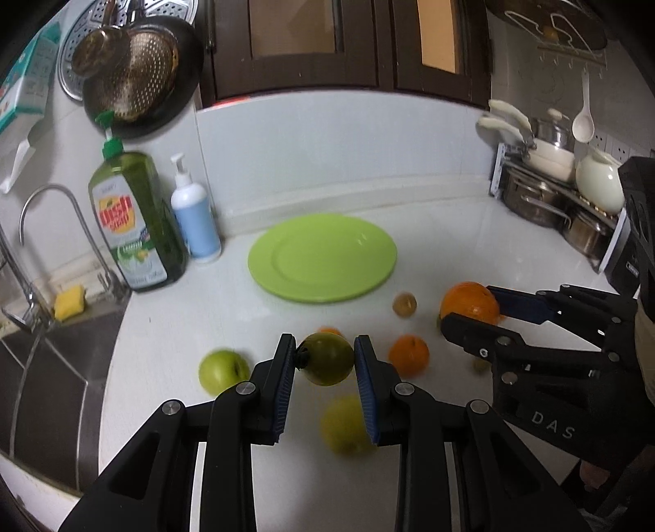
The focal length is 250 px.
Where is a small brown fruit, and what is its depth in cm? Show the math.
Location: (404, 304)
Edges: (396, 314), (414, 295)
Size in the image = √((414 - 396)² + (314 - 295)²) = 26 px
Real size ≈ 3.0 cm
Depth = focal length × real size / size in the image = 250 × 3.0 / 26 = 28.8 cm
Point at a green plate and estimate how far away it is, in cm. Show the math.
Location: (324, 258)
Edges: (247, 261), (397, 255)
Size in the image = √((397 - 247)² + (261 - 255)²) = 150 px
Real size ≈ 21.8 cm
Depth = focal length × real size / size in the image = 250 × 21.8 / 150 = 36.3 cm
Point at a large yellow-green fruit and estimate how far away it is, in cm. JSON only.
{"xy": [344, 424], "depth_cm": 15.7}
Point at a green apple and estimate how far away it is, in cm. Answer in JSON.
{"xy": [223, 370], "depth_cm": 19.4}
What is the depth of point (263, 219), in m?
0.46
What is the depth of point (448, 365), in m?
0.23
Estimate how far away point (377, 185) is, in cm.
50.0
